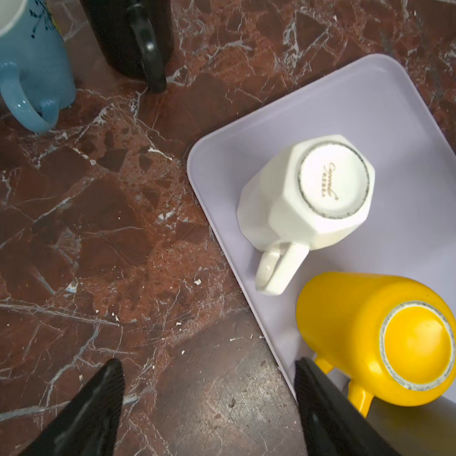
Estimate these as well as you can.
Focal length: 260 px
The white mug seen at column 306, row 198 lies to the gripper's right.
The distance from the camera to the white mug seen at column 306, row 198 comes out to 6.2 inches.
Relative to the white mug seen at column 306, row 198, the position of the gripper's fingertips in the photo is lower.
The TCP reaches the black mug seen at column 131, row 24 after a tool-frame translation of 2.3 inches left, 5.2 inches up and 7.4 inches forward.
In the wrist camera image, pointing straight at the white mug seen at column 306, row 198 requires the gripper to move up.
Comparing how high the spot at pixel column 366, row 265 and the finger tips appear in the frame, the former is higher.
